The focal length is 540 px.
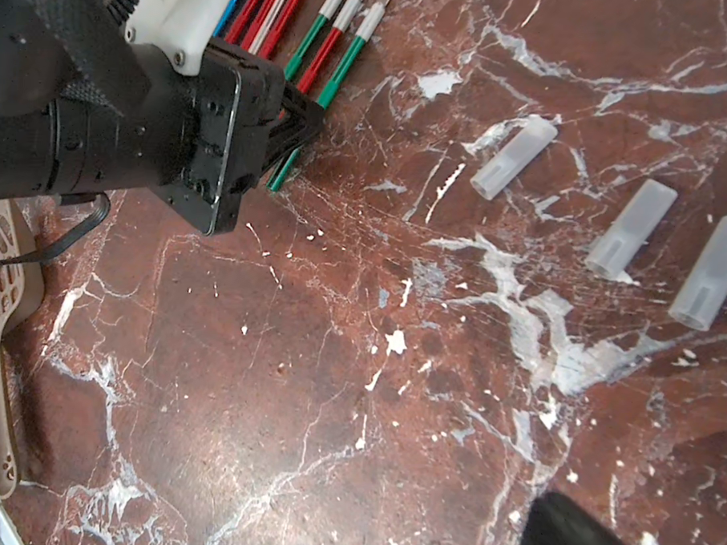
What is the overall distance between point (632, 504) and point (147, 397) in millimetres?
231

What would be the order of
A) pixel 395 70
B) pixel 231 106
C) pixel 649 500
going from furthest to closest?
pixel 395 70, pixel 649 500, pixel 231 106

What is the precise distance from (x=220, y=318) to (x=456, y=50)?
18.4cm

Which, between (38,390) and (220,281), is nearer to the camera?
(220,281)

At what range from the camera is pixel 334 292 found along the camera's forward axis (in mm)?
281

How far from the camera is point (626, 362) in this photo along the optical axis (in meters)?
0.240

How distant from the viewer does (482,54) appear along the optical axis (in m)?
0.280

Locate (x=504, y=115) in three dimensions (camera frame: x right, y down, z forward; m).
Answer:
(0.065, -0.072, 0.272)

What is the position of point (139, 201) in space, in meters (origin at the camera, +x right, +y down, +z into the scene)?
(-0.149, -0.044, 0.335)

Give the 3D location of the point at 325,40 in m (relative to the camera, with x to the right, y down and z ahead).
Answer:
(-0.023, -0.126, 0.304)

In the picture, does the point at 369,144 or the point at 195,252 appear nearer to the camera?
the point at 369,144

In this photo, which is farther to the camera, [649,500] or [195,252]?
[195,252]

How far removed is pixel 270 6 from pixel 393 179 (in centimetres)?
13.9

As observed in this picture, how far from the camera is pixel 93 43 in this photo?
0.115 m

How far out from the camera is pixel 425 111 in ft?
0.933

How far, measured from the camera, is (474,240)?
0.265 meters

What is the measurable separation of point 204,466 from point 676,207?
242mm

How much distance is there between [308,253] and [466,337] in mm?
87

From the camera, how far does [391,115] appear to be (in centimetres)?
29.0

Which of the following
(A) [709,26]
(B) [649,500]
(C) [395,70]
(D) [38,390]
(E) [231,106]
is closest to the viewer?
(E) [231,106]

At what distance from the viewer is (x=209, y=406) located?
0.291 metres

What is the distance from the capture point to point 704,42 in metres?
0.251

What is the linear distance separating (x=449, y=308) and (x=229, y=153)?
122 mm
